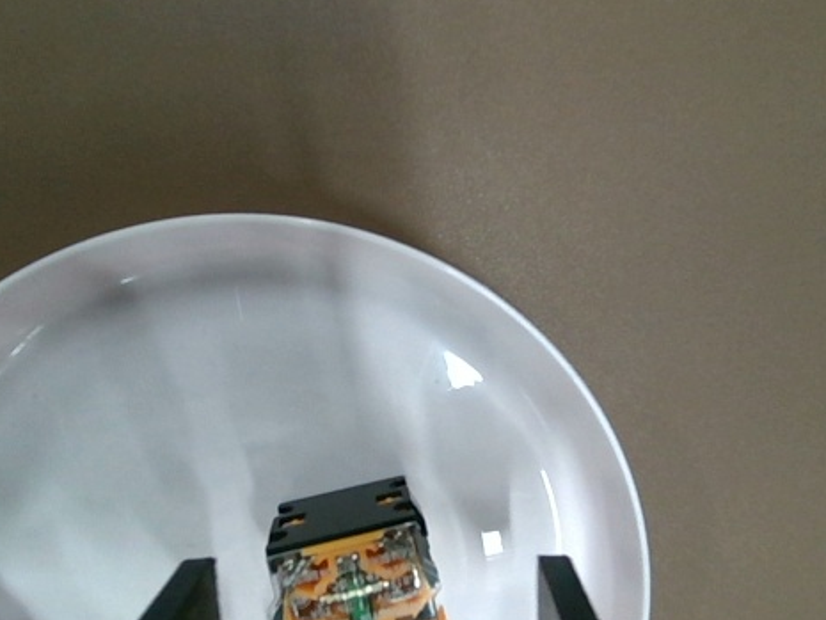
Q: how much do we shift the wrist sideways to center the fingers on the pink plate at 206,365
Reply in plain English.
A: It's 1.6 inches left.
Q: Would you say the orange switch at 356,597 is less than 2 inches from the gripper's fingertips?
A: Yes
